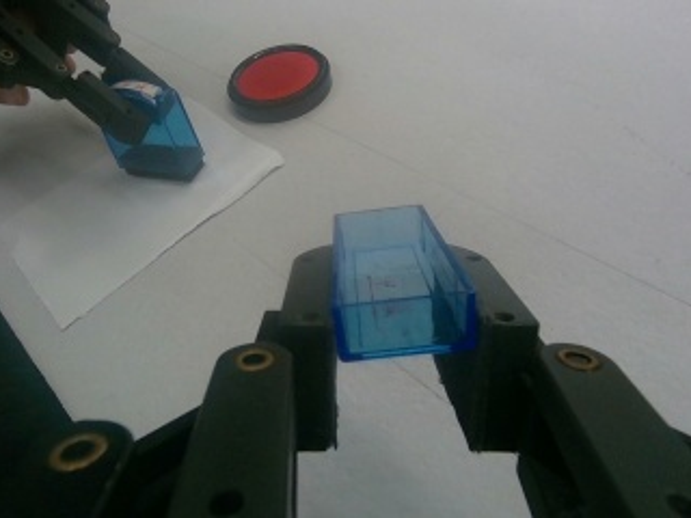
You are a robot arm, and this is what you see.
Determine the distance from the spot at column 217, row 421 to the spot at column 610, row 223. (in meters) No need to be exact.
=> 0.21 m
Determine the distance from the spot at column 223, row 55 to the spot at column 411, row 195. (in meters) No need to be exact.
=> 0.21 m
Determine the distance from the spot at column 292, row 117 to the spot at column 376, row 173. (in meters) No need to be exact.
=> 0.08 m
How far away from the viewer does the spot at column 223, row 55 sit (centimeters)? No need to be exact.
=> 36 cm
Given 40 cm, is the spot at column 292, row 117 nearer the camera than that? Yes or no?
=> Yes
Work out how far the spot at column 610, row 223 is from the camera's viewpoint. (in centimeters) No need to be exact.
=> 21 cm
